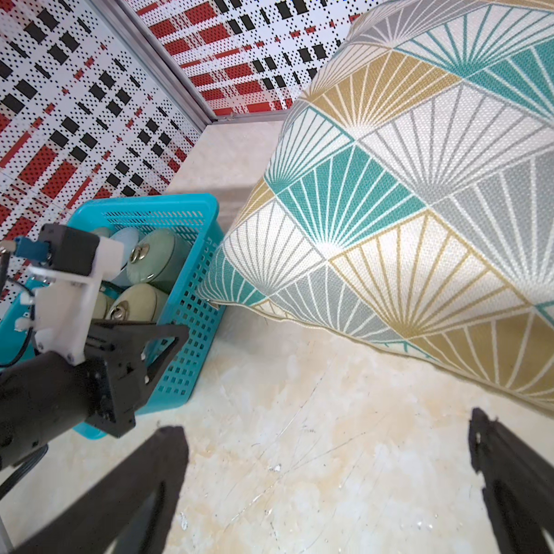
Horizontal move in the image needed to bring the green canister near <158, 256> to the pillow near <503, 212>: right.
the pillow near <503, 212> is the destination; in depth from the camera, the green canister goes closer
